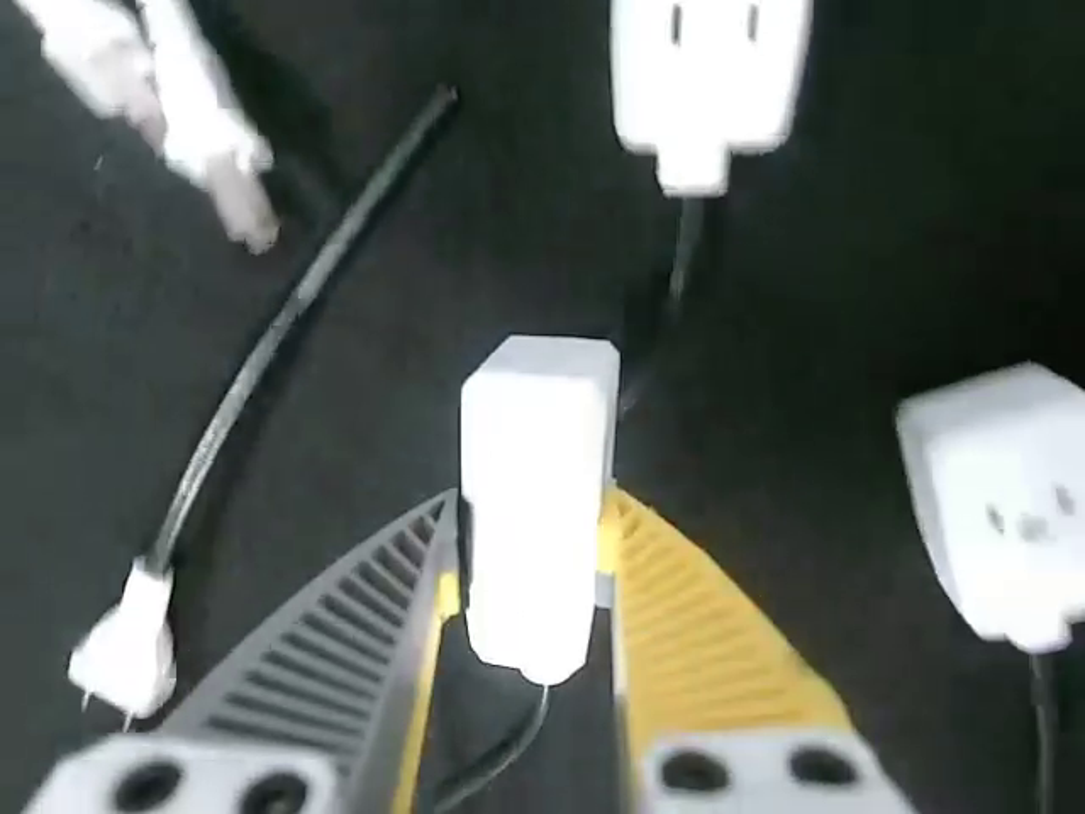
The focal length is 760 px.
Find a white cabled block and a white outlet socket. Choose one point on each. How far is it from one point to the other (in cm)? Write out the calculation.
White cabled block: pixel (534, 492), depth ≈ 12.8 cm
White outlet socket: pixel (711, 77), depth ≈ 14.5 cm
Gap in the image plane ≈ 8.3 cm
Depth gap = 14.5 − 12.8 = 1.7 cm
Straight-line distance = √(gap in the image plane² + depth gap²) = √(8.3² + 1.7²) = 8.5 cm
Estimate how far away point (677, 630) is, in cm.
10.2
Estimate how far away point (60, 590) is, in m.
0.245
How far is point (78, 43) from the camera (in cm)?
18.1
